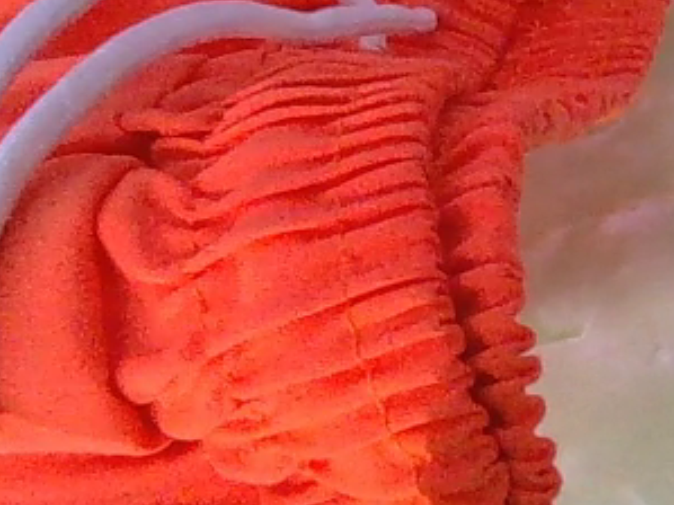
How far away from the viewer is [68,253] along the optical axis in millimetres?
125

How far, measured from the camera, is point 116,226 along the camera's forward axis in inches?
4.80

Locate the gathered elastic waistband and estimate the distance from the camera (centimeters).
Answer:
(440, 348), 9.8 centimeters

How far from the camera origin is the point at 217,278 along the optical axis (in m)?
0.12

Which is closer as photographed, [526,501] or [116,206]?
[526,501]

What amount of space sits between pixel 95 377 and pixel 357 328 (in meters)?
0.04

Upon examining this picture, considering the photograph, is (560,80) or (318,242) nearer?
(318,242)

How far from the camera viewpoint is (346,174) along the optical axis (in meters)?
0.11

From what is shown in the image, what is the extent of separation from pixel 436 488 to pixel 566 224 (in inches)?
5.85

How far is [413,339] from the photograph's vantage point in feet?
0.32

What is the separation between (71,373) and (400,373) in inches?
2.04

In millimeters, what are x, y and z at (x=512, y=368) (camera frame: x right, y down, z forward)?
(20, 13, 98)

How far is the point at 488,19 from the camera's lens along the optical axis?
19.9 centimetres

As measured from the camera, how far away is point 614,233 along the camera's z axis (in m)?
0.22

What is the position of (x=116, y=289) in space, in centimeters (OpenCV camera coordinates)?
(-3.0, 0.5, 12.7)

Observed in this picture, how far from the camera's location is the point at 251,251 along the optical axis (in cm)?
11.1

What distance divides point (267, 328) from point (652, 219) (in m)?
0.14

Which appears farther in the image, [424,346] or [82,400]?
[82,400]
